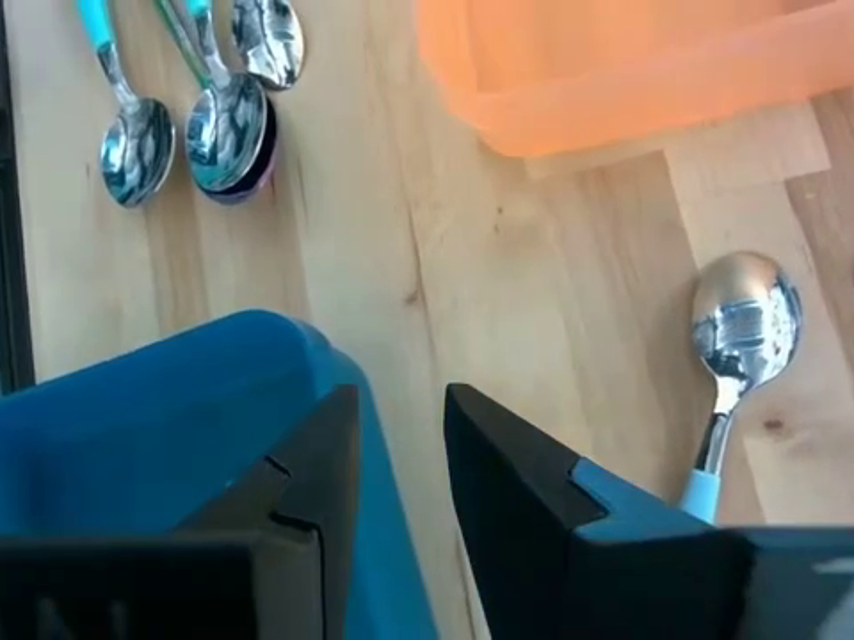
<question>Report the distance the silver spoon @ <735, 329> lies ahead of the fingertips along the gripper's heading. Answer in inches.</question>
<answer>2.7</answer>
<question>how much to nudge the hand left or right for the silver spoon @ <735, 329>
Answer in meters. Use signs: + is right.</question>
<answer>0.104</answer>
